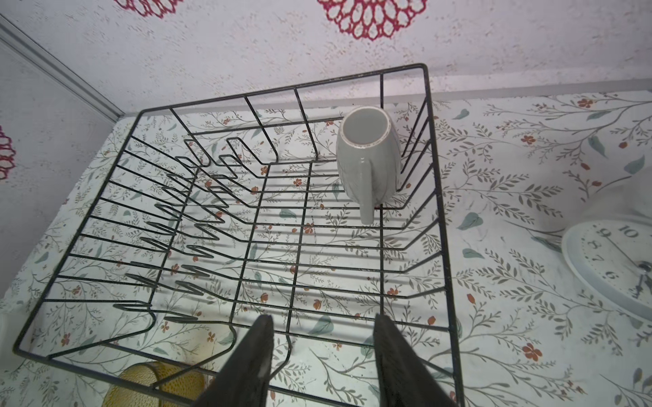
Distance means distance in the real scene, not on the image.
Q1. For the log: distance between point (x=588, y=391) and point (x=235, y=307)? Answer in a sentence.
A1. The straight-line distance between point (x=588, y=391) and point (x=235, y=307) is 38.8 cm.

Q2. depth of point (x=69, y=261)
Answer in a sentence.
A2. The estimated depth of point (x=69, y=261) from the camera is 45.6 cm.

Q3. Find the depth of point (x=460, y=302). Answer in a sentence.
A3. From the lens, point (x=460, y=302) is about 26.1 cm away.

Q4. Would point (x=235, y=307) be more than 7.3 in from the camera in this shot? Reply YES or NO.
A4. YES.

